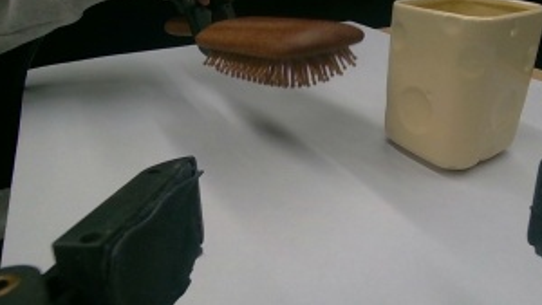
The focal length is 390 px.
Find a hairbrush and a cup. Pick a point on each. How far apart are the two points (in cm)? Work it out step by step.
Hairbrush: at (279, 40), depth ≈ 25.6 cm
Cup: at (463, 74), depth ≈ 23.7 cm
Offset in the image plane ≈ 11.7 cm
Depth offset = 25.6 - 23.7 = 1.9 cm
Straight-line distance = sqrt(offset in the image plane^2 + depth offset^2) = sqrt(11.7^2 + 1.9^2) = 11.9 cm
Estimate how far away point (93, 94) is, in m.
0.410
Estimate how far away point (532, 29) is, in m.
0.245
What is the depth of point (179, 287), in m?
0.082
